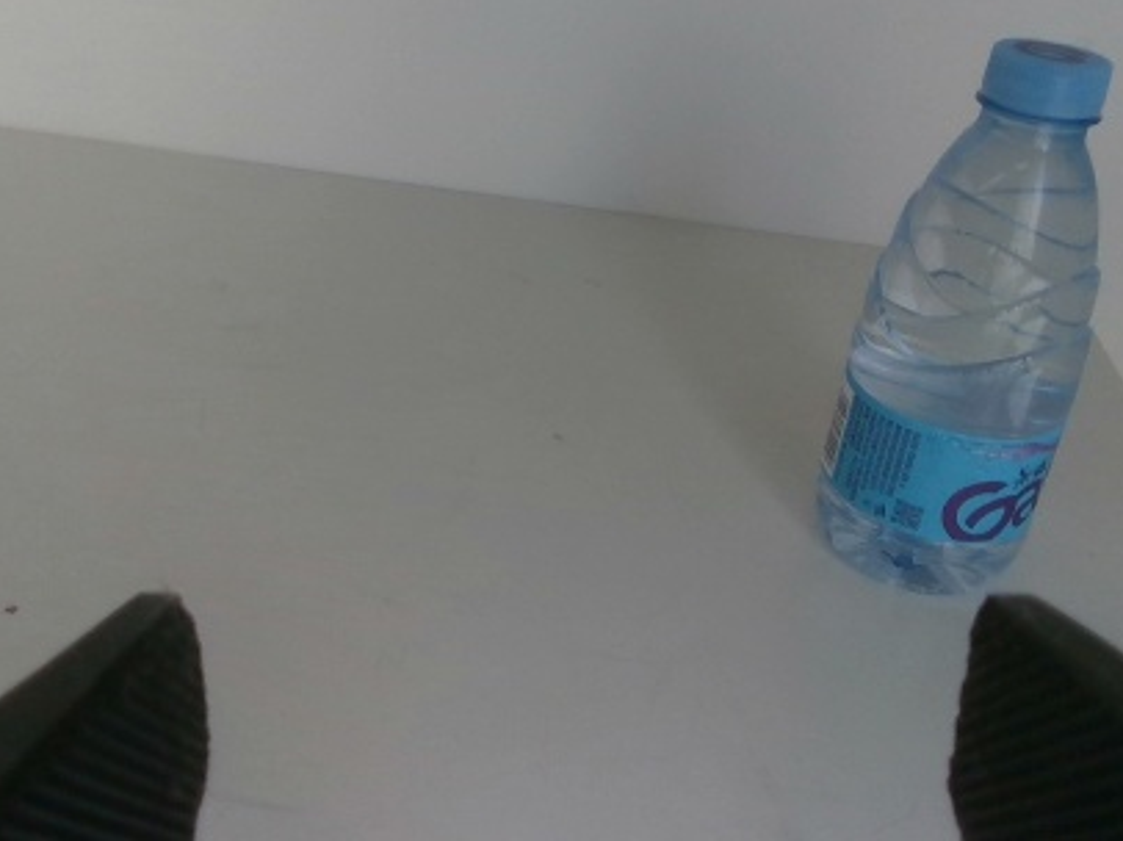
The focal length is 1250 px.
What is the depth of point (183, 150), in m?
0.659
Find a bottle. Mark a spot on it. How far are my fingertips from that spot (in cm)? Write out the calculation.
Where the fingertips would meet: pixel (582, 686), depth ≈ 11.9 cm
Bottle: pixel (975, 333), depth ≈ 34.4 cm
Forward = object depth − fingertip depth = 34.4 − 11.9 = 22.5 cm
Right of the fingertips ≈ 12.2 cm
Down from the fingertips ≈ -3.6 cm
Straight-line distance = √(forward² + right² + down²) = √(22.5² + 12.2² + (-3.6)²) = 25.8 cm
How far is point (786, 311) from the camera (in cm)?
56.4
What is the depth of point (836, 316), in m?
0.567
